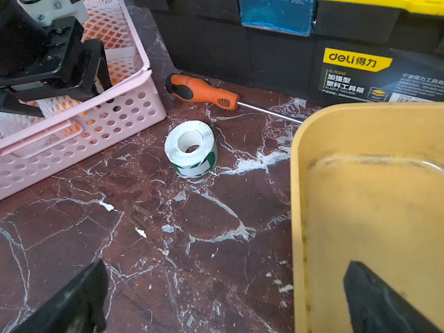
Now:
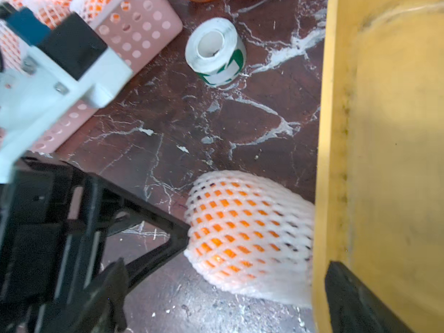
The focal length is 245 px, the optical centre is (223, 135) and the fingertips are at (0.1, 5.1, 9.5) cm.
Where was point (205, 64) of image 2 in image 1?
[182, 158]
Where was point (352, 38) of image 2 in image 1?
[303, 173]
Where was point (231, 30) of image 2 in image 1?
[209, 134]
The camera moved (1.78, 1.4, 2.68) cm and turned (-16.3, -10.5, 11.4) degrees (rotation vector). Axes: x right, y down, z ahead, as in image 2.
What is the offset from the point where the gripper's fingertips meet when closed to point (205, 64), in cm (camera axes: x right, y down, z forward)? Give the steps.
Match in image 1: (182, 158)
Lens distortion: small, but non-square pixels can throw off triangulation
Depth ~ 22.5 cm
Right of the camera ~ -1.6 cm
Down from the camera ~ -6.0 cm
From the fingertips = (right, down, depth) - fingertips = (-1.6, -6.0, 22.5) - (0.1, 5.1, 9.5) = (-1.7, -11.1, 13.0) cm
Would closing now pinch that exact spot? no
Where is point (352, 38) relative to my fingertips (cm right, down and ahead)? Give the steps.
Match in image 1: (303, 173)
Lens distortion: small, but non-square pixels can throw off triangulation
Depth ~ 18.9 cm
Right of the camera ~ 10.0 cm
Down from the camera ~ -6.9 cm
From the fingertips = (right, down, depth) - fingertips = (10.0, -6.9, 18.9) - (0.1, 5.1, 9.5) = (9.9, -12.0, 9.4) cm
Would closing now pinch that exact spot? no
